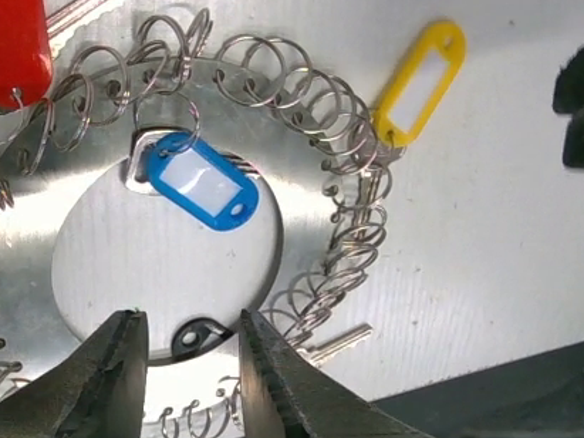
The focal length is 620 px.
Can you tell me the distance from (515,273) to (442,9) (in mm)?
146

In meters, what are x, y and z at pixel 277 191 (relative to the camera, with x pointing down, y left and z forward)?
(-0.010, 0.006, 0.230)

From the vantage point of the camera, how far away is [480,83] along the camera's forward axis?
0.268 meters

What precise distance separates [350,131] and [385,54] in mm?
30

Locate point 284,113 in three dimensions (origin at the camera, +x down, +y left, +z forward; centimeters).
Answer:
(-3.7, 0.3, 22.1)

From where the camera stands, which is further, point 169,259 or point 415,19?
point 415,19

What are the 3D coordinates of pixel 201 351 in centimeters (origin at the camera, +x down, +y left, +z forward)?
(5.2, 3.6, 24.0)

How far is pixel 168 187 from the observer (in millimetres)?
203

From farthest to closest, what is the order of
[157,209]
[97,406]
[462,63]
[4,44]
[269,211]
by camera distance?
[462,63] → [269,211] → [157,209] → [4,44] → [97,406]

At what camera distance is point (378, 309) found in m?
0.286

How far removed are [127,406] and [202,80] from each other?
0.125 metres

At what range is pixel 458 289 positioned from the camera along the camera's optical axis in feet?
1.017

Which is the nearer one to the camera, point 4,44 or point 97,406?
point 97,406

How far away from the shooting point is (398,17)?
0.768 feet

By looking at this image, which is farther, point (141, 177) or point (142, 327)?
point (141, 177)

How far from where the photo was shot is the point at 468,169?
0.282 m

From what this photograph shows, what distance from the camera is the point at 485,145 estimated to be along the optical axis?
0.927ft

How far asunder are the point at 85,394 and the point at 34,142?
4.49 inches

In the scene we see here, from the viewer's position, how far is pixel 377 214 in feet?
0.867

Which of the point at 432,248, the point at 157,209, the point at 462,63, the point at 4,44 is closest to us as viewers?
the point at 4,44

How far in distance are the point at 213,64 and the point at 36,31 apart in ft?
0.191

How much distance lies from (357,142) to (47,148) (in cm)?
11.5

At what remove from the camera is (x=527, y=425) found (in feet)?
1.294
